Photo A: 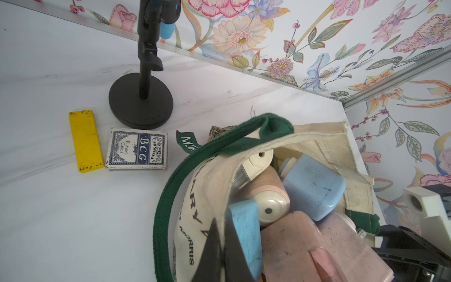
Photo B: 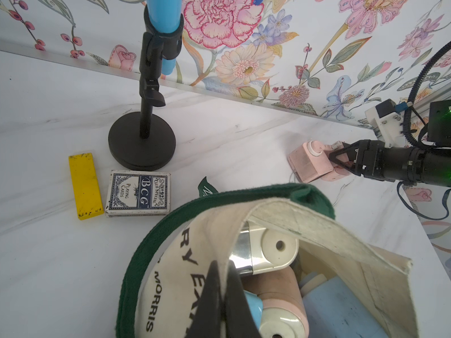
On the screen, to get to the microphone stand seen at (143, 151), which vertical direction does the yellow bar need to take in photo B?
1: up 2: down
1
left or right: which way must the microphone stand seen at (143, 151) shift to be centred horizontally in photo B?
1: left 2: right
2
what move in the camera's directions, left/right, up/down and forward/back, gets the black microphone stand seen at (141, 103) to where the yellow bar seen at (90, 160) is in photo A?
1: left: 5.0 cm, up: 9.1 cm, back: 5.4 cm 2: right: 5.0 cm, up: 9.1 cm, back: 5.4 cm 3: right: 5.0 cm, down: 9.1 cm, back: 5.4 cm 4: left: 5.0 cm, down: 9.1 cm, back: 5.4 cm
4
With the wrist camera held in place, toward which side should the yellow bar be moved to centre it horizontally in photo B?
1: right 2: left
1
